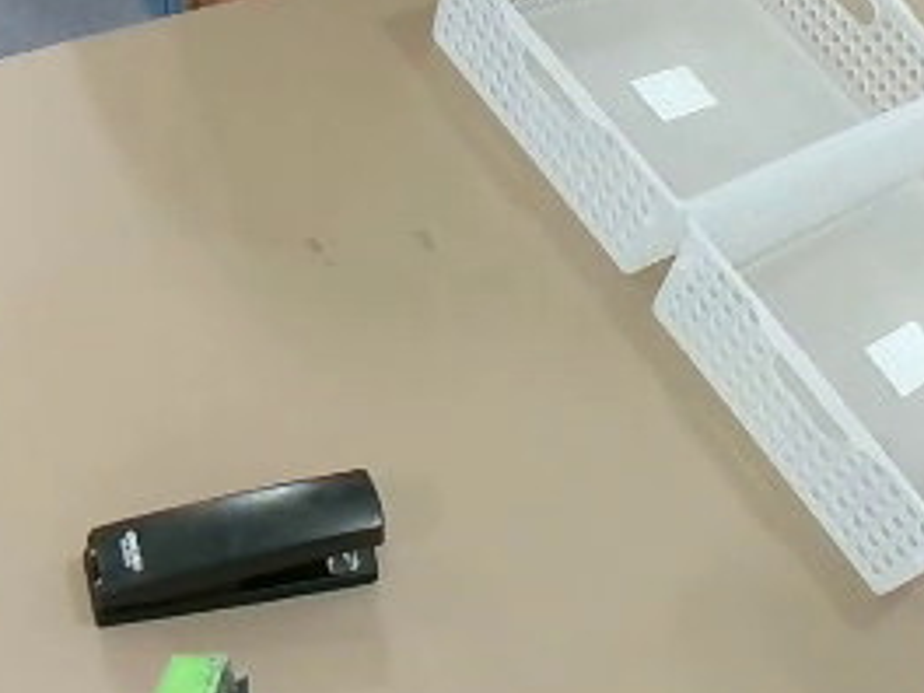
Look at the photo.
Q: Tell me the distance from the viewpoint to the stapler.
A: 46.6 centimetres
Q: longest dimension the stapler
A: 11.6 centimetres
